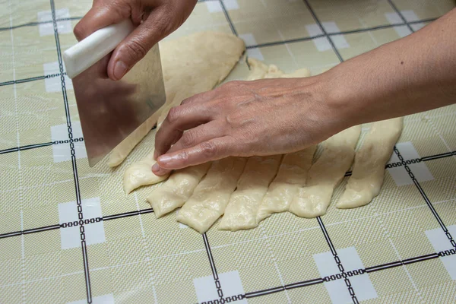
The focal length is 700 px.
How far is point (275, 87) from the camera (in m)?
0.629
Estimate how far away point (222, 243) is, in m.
0.606
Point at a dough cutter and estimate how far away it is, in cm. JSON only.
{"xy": [110, 95], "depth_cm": 60.1}
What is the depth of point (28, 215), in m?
0.613
